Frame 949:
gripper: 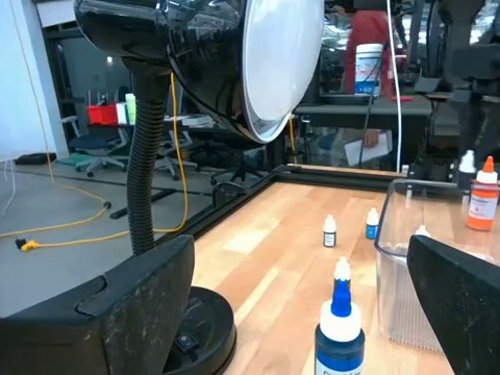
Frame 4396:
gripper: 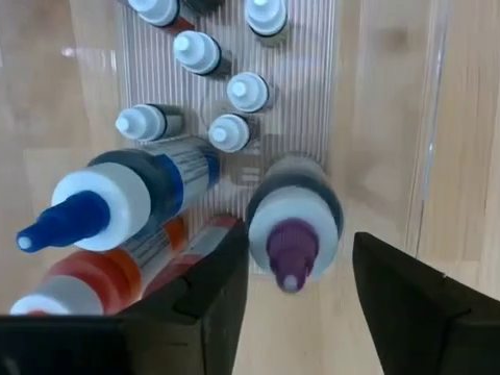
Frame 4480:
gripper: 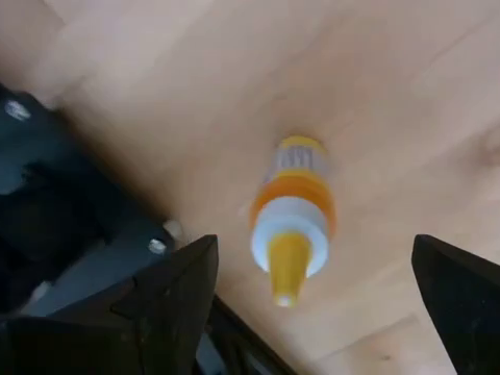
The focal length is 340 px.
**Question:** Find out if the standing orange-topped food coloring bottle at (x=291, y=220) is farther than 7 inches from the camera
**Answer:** no

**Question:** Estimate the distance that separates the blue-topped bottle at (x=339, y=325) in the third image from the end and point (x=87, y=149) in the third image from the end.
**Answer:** 134.5 inches

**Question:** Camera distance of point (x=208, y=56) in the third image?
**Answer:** 7.3 inches

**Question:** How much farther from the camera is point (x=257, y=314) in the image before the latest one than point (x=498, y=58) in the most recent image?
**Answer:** 2.0 inches

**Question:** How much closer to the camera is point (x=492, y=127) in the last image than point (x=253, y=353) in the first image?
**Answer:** 5.5 inches

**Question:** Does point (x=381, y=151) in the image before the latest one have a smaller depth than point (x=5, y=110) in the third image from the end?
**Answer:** yes

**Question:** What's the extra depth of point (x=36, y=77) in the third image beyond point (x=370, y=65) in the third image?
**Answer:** 1.3 inches

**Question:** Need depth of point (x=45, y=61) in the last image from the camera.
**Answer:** 7.9 inches

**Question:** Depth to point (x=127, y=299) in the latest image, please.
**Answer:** 2.6 inches

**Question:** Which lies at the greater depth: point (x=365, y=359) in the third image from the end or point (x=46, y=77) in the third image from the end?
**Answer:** point (x=46, y=77) in the third image from the end

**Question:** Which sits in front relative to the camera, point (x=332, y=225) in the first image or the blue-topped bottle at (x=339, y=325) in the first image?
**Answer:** the blue-topped bottle at (x=339, y=325) in the first image

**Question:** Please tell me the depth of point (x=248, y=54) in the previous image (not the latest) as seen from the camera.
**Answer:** 7.1 inches

